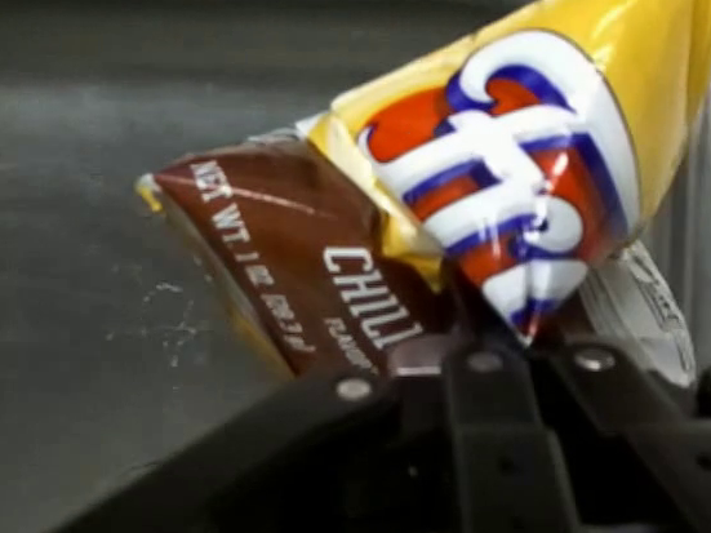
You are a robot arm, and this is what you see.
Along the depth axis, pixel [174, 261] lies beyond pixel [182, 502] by 0.335 m.
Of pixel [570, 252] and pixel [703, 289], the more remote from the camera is pixel [703, 289].
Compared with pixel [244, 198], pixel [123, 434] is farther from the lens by 0.306 m.
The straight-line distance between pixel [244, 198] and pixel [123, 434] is 0.334 m.
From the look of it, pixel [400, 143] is 0.147 m from the camera.
